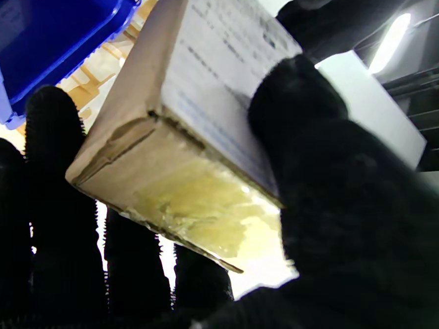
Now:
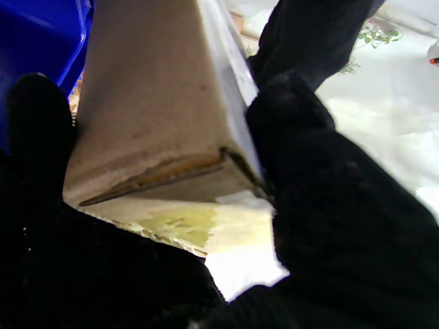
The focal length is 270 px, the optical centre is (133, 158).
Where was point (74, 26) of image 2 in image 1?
out of view
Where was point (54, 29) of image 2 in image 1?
out of view
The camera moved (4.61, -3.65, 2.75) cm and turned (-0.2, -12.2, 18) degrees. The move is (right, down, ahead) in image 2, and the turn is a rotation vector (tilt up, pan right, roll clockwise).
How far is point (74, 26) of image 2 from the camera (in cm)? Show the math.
In image 1: out of view, so can't triangulate
Depth by eye ≈ 26.8 cm
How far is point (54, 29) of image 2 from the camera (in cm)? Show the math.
In image 1: out of view, so can't triangulate
Depth by eye ≈ 27.8 cm
